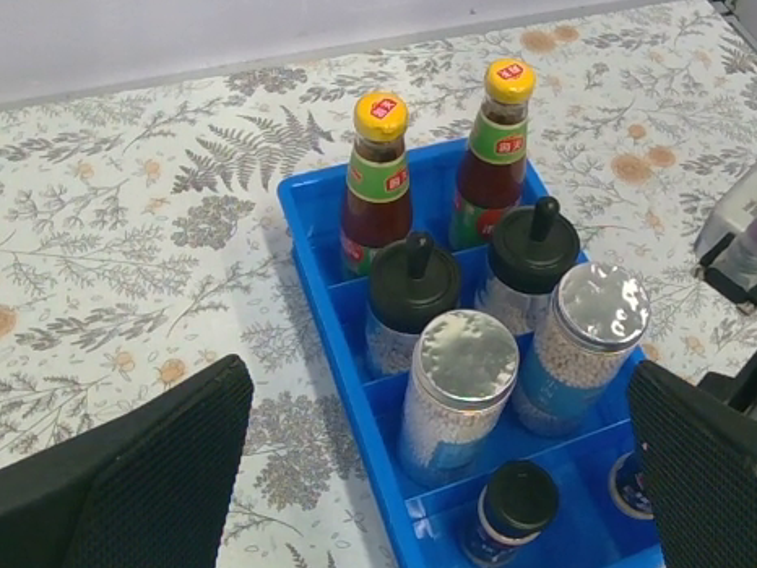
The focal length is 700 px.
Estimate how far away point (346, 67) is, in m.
0.73
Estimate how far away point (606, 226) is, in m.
0.65
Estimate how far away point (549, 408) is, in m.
0.48
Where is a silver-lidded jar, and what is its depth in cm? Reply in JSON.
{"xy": [588, 333], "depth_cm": 39.9}
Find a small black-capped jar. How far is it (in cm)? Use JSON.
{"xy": [416, 276], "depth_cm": 44.8}
